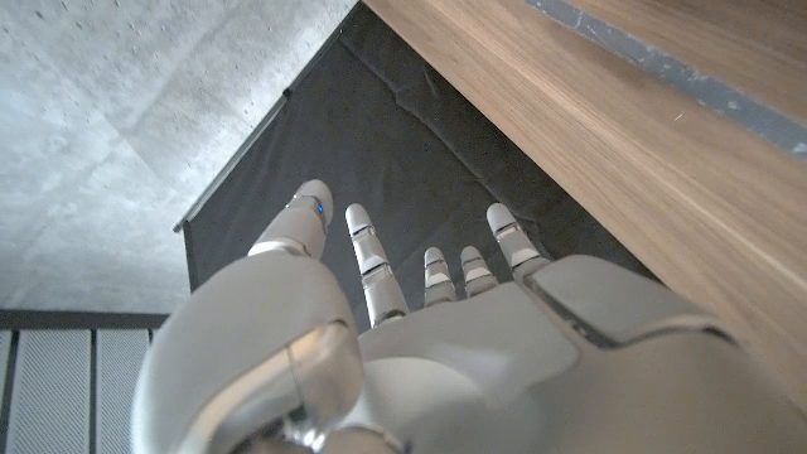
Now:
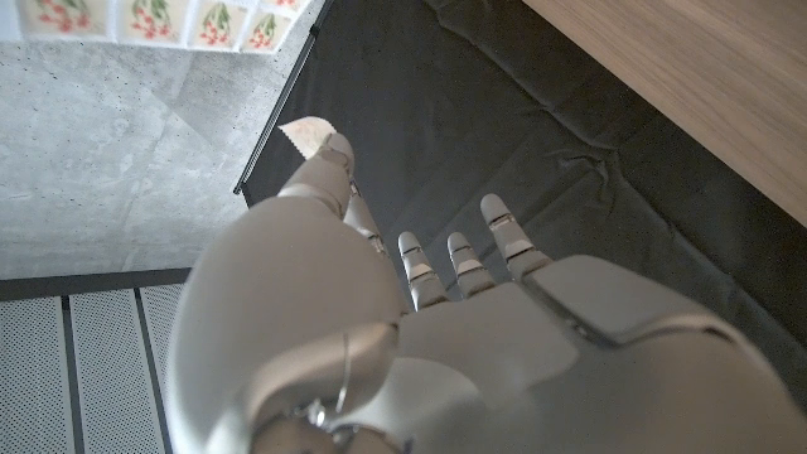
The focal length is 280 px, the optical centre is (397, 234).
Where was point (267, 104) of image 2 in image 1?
[230, 148]
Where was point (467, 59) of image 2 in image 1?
[416, 133]
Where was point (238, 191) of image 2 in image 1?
[179, 229]
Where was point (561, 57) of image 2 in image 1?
[492, 141]
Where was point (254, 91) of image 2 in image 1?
[218, 135]
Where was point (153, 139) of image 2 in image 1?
[92, 162]
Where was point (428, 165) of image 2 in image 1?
[375, 220]
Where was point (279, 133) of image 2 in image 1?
[235, 177]
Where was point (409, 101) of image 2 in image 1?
[364, 161]
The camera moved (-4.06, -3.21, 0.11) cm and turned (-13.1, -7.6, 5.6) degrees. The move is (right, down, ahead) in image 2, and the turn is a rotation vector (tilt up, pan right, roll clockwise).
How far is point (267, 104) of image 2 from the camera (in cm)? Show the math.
Same point in image 1: (230, 148)
Lens distortion: small, but non-square pixels can throw off triangulation
Estimated depth ≈ 93.6 cm
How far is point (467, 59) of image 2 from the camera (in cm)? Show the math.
Same point in image 1: (416, 133)
Lens distortion: small, but non-square pixels can throw off triangulation
Estimated depth ≈ 52.5 cm
